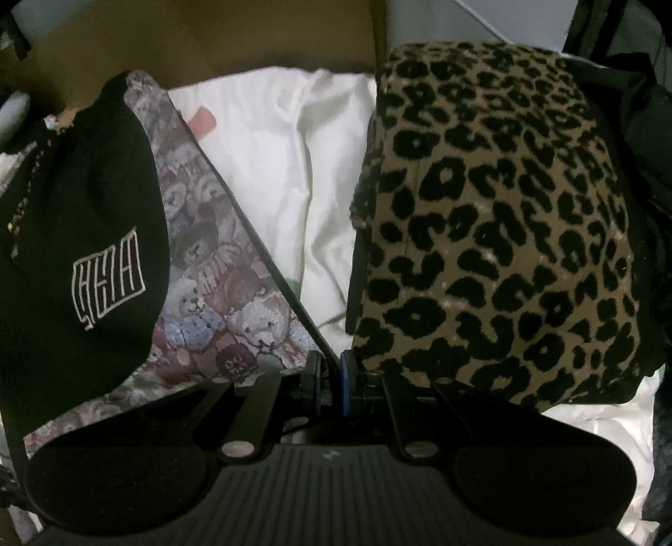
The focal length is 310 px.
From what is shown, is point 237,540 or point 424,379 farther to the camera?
point 424,379

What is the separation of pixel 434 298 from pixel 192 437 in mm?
124

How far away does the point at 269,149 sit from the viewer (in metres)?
0.250

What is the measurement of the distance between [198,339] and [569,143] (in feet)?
0.953

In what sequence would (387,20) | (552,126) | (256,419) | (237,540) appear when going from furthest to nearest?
(387,20) > (552,126) > (256,419) > (237,540)

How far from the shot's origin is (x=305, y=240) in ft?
0.697

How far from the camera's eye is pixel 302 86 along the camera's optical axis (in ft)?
0.874

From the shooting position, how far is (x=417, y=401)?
0.076m

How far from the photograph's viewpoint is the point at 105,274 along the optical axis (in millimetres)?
220

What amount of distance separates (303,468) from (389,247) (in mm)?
123

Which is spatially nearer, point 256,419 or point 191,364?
point 256,419

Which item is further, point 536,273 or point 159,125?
point 159,125

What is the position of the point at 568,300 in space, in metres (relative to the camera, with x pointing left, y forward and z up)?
(-0.124, 0.128, -0.009)

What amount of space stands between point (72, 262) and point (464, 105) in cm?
35.9

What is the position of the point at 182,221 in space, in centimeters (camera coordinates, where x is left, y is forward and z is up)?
(12.2, 23.0, 5.0)

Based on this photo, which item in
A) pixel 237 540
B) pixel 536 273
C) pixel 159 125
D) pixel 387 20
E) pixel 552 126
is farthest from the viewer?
pixel 159 125

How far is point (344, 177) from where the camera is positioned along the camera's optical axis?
22.9cm

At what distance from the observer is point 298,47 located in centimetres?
27.5

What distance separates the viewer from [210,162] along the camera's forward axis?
251mm

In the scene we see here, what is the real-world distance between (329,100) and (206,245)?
165 mm

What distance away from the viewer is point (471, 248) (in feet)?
0.462

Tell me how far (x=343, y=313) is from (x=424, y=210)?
0.084 meters

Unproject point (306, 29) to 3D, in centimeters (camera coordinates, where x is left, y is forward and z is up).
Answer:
(2.7, 24.8, 26.8)
